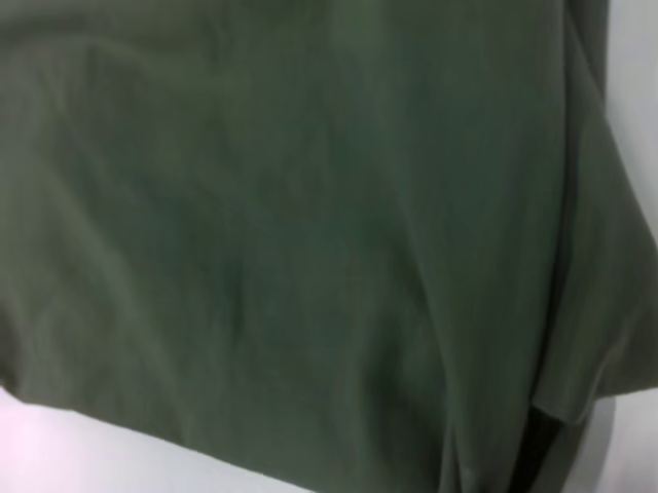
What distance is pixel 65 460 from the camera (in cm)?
31.8

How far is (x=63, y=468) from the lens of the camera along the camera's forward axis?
1.048ft
